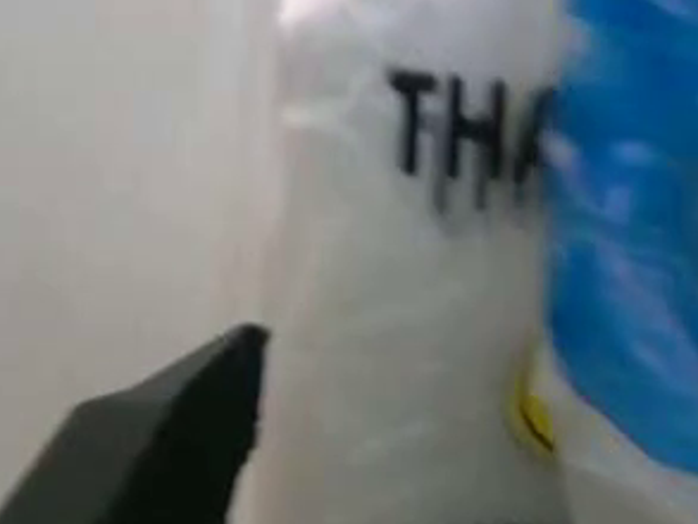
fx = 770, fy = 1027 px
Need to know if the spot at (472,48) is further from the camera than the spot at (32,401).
no

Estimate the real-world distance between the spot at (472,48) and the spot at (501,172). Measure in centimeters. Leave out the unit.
3.8

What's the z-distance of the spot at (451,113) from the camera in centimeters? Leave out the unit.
30.1

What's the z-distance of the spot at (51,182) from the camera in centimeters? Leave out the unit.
32.4

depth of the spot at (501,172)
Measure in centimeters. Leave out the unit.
30.8

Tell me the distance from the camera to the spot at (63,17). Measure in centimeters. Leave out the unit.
31.0

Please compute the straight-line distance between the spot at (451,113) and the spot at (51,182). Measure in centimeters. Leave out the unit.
15.7

